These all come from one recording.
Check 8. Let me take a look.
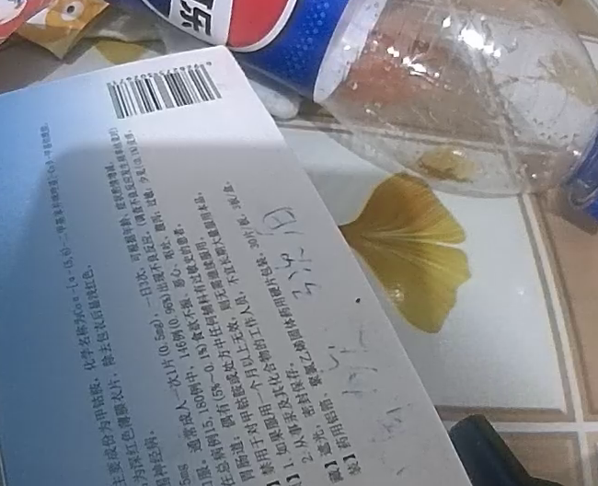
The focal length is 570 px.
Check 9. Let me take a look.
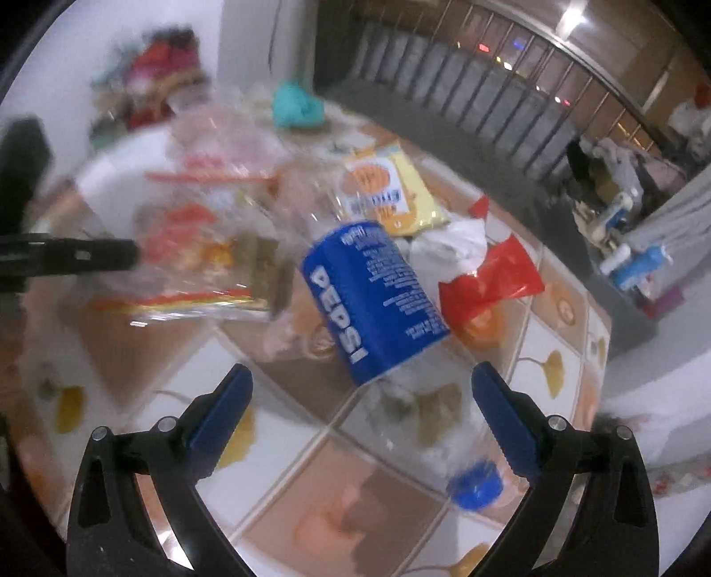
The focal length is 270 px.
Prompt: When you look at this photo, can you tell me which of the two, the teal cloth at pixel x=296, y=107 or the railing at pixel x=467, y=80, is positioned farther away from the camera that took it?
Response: The railing

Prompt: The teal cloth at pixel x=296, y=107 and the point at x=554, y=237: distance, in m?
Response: 0.836 metres

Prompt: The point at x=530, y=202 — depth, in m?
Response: 1.415 metres

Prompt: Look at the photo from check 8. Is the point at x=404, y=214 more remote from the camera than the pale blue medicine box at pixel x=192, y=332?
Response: Yep

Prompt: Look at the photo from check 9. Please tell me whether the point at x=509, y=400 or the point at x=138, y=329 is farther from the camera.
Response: The point at x=138, y=329

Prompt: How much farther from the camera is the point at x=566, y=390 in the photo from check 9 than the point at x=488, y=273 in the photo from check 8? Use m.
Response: 0.058 metres

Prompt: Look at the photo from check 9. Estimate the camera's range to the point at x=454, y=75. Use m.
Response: 1.397 metres

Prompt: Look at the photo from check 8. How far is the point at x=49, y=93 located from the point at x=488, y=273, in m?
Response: 0.134 metres

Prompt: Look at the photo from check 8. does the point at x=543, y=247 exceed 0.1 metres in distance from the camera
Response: Yep

